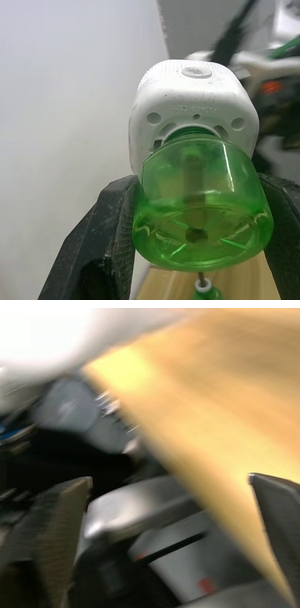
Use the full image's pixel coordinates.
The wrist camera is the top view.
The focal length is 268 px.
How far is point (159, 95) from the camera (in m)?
0.094
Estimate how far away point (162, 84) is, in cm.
9.7
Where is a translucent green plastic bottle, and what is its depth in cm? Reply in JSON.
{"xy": [200, 204], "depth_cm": 7.0}
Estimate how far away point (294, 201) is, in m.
0.071
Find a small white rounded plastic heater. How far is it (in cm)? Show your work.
Pixel: (191, 109)
Edge pixels: (128, 122), (250, 101)
Span in the image = √((250 − 128)² + (122 − 101)²) = 124 px
Real span ≈ 4.7 cm
Distance from the camera = focal length × real span ÷ span in the image = 268 × 4.7 ÷ 124 = 10.2 cm
